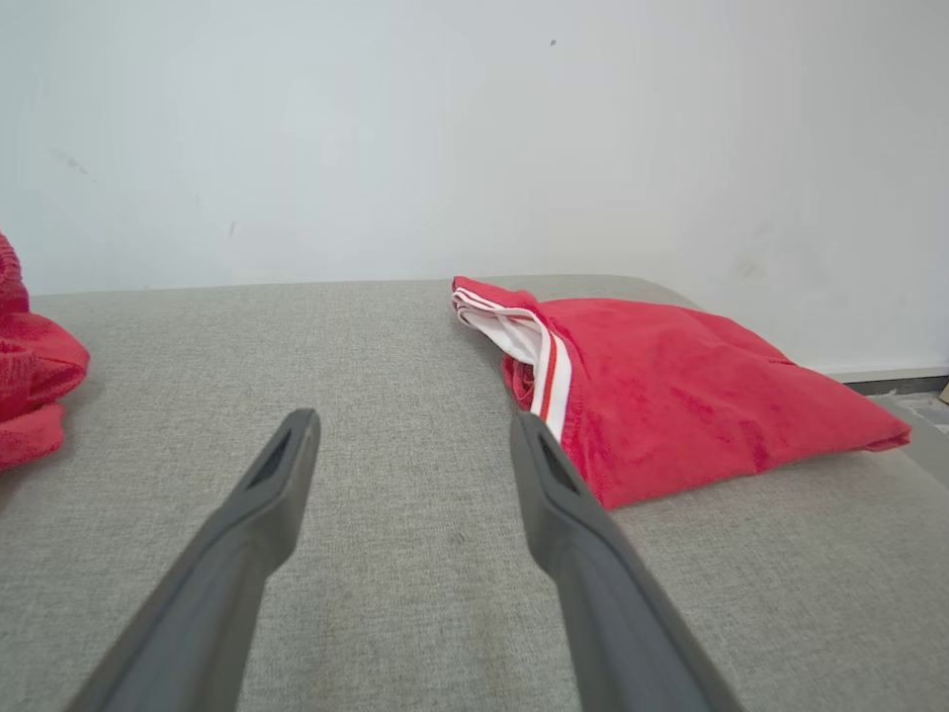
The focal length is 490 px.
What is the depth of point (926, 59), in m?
0.577
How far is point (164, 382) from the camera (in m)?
0.269
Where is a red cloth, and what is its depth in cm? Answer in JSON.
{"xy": [674, 403], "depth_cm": 23.8}
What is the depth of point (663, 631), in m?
0.061
